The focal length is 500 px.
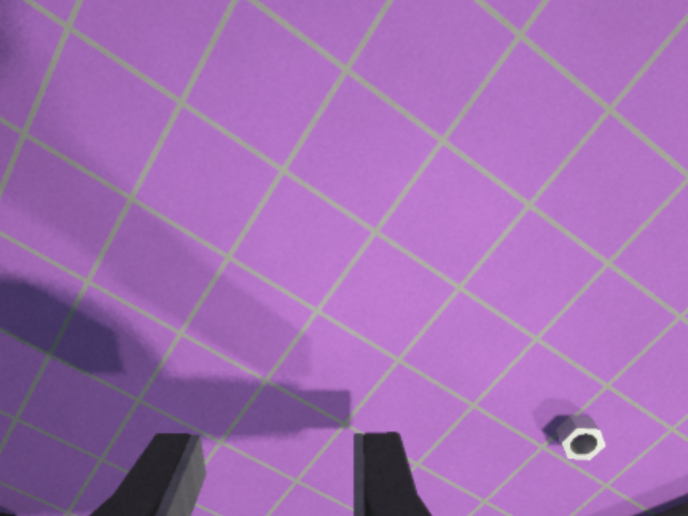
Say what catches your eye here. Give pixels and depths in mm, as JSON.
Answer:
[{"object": "nut", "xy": [583, 445], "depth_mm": 126}]

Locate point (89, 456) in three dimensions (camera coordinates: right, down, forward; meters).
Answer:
(-0.068, 0.053, 0.135)

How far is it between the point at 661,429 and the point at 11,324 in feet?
0.536

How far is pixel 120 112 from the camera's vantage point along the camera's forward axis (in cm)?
10.3

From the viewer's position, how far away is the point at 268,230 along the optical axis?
0.362ft

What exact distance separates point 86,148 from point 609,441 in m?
0.143

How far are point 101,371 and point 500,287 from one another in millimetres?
99

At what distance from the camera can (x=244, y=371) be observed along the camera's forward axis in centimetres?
12.4

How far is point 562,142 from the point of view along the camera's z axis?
0.333ft

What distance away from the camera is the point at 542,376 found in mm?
122

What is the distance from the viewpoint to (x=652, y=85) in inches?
3.82

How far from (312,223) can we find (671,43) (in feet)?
0.254

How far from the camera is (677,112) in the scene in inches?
3.89

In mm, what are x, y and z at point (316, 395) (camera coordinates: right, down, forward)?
(-7, 35, 126)

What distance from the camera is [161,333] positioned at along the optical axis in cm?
12.1
